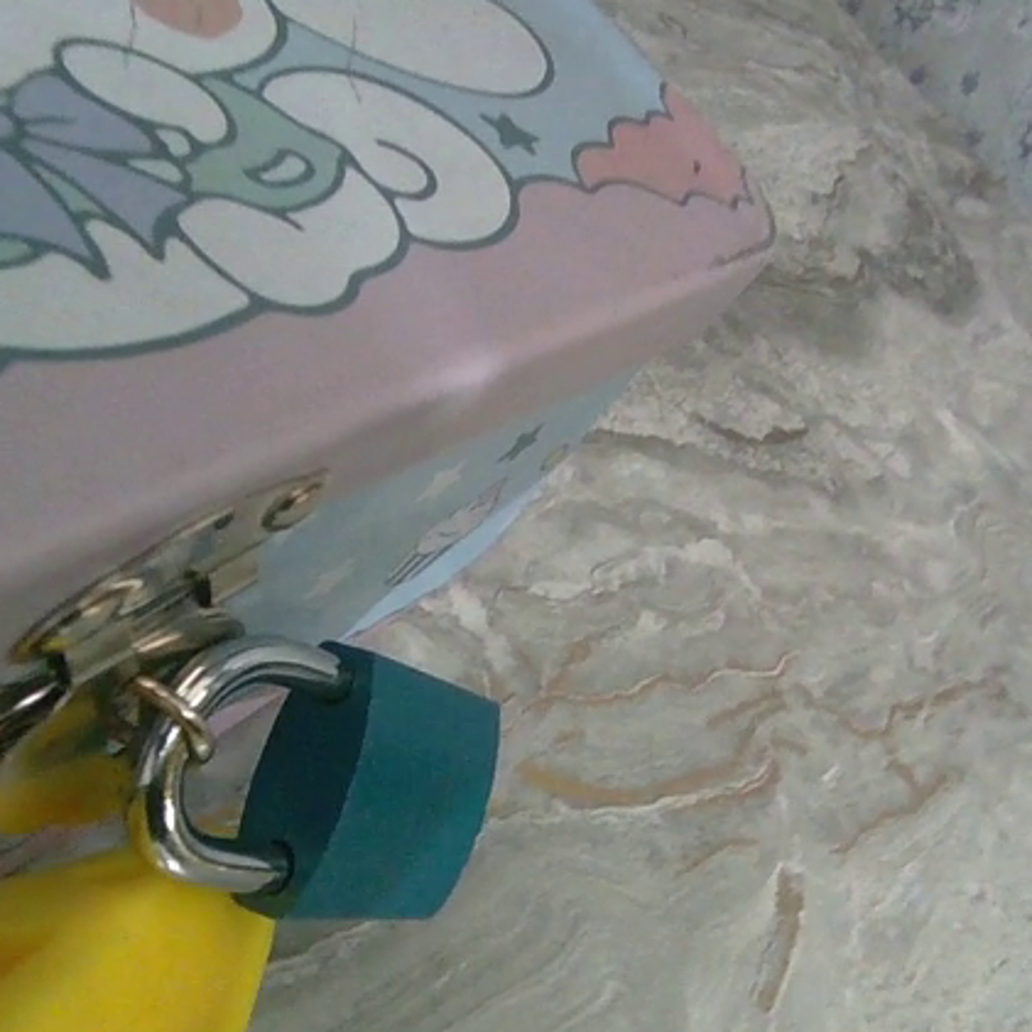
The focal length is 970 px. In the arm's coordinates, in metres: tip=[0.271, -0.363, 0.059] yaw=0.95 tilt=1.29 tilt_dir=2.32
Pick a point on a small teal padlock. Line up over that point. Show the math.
Small teal padlock: at (371, 788)
Spot straight below the gripper: (465, 1003)
Offset right in the image ≈ -0.029 m
Offset up in the image ≈ 0.001 m
Image right, in the arm's axes = (cos(yaw), sin(yaw)) = (cos(0.95), sin(0.95)) = (0.582, 0.813)
Image up, in the arm's axes = (-sin(yaw), cos(yaw)) = (-0.813, 0.582)
Move = offset right × image right + offset up × image up = -0.029 × (0.582, 0.813) + 0.001 × (-0.813, 0.582) = (-0.018, -0.023) m
Goal = tip + move = (0.271, -0.363) + (-0.018, -0.023) = (0.253, -0.386) m
Length of the move = √((-0.018)² + (-0.023)²) = 0.029 m
Lined up to begin with (within 0.02 m)? 0.029 ≥ 0.02, so no
